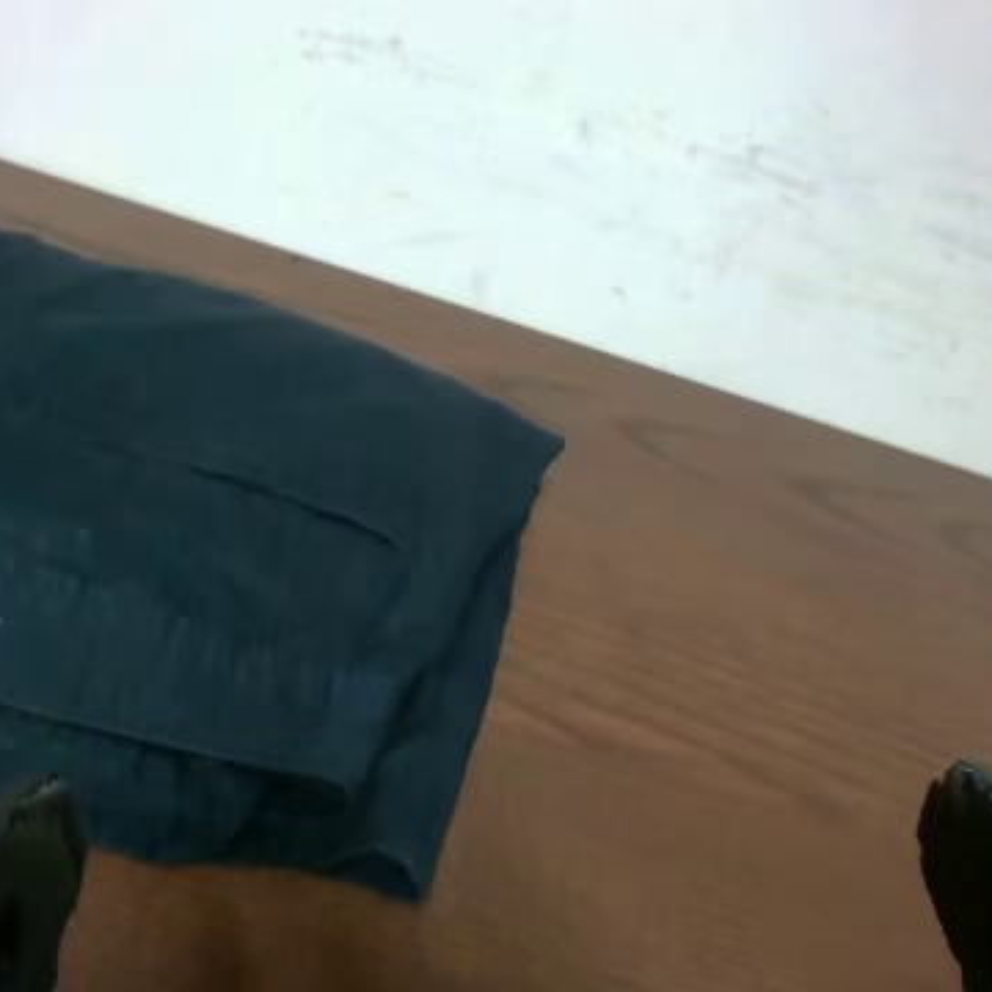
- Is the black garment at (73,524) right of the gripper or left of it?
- left
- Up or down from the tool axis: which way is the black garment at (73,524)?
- down
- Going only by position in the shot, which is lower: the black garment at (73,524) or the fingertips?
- the fingertips
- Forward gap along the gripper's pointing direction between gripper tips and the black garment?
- around 0.168 m
